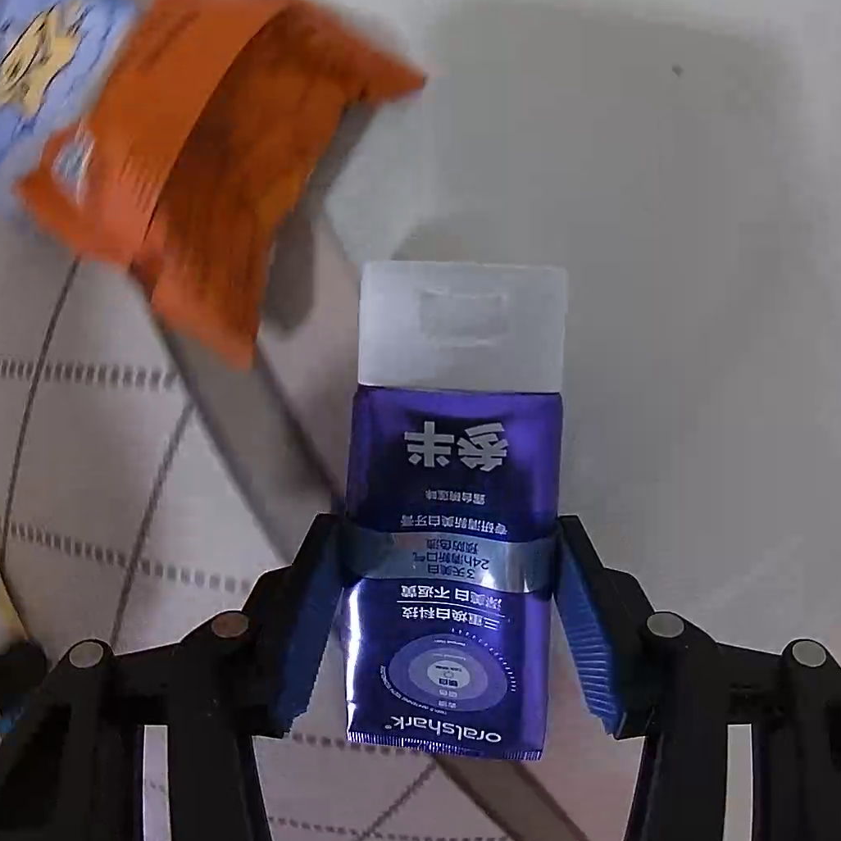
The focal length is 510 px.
width of the purple bottle: 4.5 centimeters
